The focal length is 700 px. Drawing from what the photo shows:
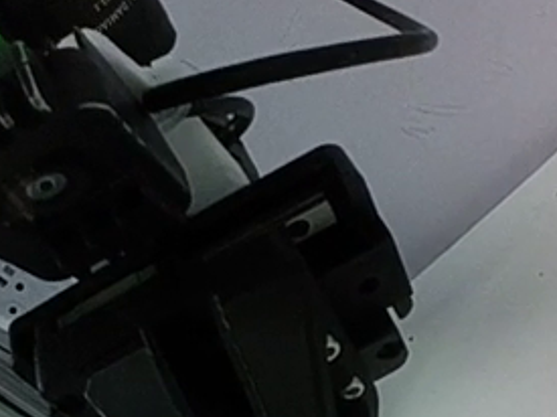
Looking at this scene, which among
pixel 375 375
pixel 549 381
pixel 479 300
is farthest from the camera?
pixel 479 300

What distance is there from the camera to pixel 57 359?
0.160 m

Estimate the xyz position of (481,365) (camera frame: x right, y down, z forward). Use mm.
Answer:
(171, 129, 558)

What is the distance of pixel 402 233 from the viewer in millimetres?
731

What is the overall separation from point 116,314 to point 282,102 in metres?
0.520

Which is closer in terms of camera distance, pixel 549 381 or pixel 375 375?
pixel 375 375

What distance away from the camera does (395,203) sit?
716 mm

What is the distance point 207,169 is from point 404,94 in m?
0.501

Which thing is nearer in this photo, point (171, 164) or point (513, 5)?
point (171, 164)

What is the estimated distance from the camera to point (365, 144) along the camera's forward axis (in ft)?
2.260

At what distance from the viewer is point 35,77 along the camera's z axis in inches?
3.81

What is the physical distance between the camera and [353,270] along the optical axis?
185mm

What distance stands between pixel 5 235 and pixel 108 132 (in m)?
0.029

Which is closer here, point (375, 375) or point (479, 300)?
point (375, 375)

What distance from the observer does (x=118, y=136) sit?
108 millimetres

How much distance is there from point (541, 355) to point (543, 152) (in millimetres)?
268

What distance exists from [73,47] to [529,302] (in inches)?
20.89

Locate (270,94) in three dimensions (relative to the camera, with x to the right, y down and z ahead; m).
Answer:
(-0.008, -0.109, 0.662)

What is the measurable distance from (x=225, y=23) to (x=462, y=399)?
1.291 ft

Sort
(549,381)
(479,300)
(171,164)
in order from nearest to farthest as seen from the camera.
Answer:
(171,164) → (549,381) → (479,300)

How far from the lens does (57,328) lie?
16.7 centimetres

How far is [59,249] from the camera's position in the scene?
0.424 ft

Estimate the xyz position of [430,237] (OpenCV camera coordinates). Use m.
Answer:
(0.162, 0.030, 0.734)
